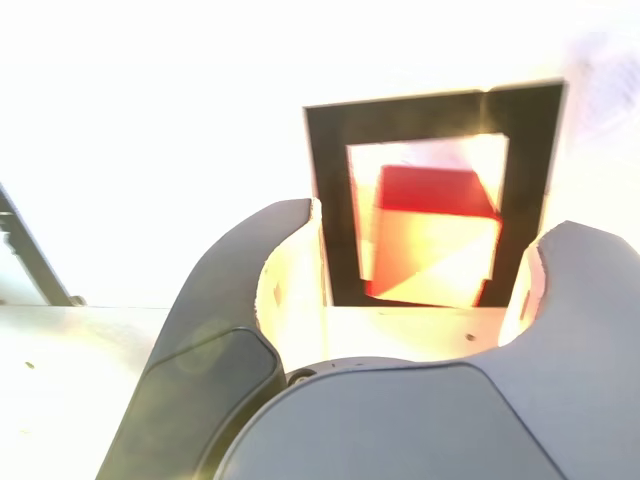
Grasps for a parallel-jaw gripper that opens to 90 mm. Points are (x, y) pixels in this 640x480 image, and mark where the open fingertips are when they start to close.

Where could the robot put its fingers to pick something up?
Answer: [[346, 214], [503, 226]]

